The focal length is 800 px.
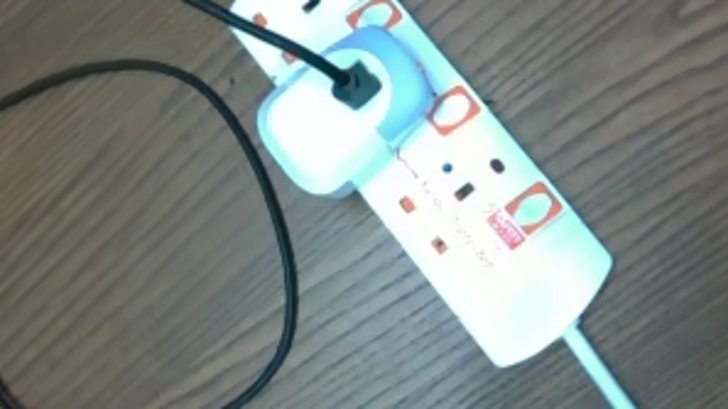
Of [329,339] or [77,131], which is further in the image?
[77,131]

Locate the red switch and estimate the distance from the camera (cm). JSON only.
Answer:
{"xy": [528, 216], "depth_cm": 33.4}

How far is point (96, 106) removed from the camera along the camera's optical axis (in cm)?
40.7

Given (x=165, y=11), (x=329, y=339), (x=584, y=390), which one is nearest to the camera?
(x=584, y=390)

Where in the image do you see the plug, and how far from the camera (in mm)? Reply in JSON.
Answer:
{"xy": [329, 116], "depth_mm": 320}

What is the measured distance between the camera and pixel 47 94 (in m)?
0.414

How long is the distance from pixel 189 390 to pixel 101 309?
0.207 feet

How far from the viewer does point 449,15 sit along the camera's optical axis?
37.4 cm

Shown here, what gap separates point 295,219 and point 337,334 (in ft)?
0.191

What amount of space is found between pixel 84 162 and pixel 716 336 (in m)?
0.310

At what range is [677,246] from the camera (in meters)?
0.346

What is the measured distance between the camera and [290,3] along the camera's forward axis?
1.190 feet

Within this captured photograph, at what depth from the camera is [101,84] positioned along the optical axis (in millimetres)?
407

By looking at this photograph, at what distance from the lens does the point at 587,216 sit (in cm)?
35.4

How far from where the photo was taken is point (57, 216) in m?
0.407

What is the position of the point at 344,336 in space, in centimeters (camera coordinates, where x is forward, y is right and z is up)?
(37.1, -1.0, -6.2)

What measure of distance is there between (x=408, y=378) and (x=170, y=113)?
0.575ft

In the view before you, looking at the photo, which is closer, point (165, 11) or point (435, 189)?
point (435, 189)

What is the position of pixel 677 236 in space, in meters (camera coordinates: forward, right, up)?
(0.346, 0.132, -0.014)
